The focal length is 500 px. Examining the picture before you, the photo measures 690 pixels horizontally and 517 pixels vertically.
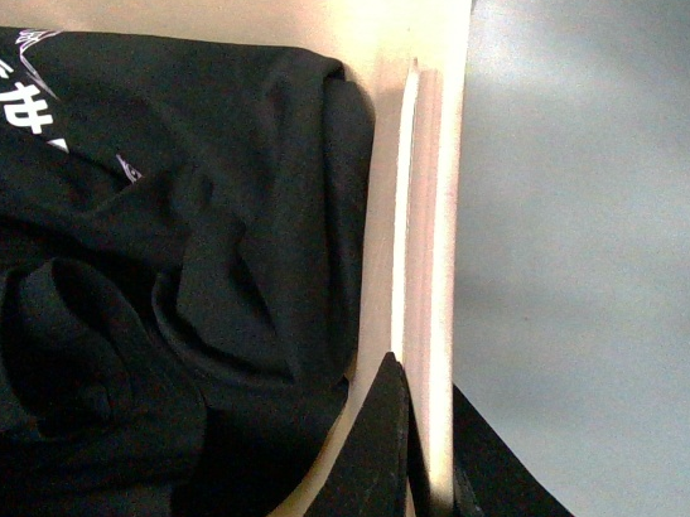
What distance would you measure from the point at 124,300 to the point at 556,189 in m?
0.371

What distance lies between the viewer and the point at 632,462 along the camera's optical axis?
1.336 ft

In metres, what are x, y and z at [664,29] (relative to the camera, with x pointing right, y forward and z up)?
(0.309, 0.474, 0.222)

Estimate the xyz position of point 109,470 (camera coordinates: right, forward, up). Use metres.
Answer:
(-0.112, 0.241, -0.101)

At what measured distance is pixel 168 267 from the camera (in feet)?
0.842

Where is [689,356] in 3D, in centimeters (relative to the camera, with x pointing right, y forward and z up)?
(29.6, 42.3, -8.4)

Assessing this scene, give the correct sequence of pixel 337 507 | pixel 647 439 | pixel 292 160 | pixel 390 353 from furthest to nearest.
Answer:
pixel 647 439 → pixel 292 160 → pixel 390 353 → pixel 337 507

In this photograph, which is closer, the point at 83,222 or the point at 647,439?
the point at 83,222

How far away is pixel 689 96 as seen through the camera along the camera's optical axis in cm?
46.3

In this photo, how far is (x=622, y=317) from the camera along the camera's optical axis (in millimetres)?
430

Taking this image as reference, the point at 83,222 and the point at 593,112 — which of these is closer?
the point at 83,222

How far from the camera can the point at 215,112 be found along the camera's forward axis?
0.745ft

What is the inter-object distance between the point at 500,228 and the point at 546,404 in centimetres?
15.4

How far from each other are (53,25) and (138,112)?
0.182ft

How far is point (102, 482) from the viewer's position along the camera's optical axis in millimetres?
239

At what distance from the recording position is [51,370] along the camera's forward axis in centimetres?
24.0

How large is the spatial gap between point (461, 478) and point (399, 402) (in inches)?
0.63

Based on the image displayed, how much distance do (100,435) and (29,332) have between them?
2.35 inches

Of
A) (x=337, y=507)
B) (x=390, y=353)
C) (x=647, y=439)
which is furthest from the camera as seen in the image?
(x=647, y=439)

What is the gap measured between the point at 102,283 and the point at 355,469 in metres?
0.215

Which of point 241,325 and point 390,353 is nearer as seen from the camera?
point 390,353

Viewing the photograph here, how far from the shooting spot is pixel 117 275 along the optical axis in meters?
0.264

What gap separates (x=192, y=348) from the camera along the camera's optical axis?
0.229 meters
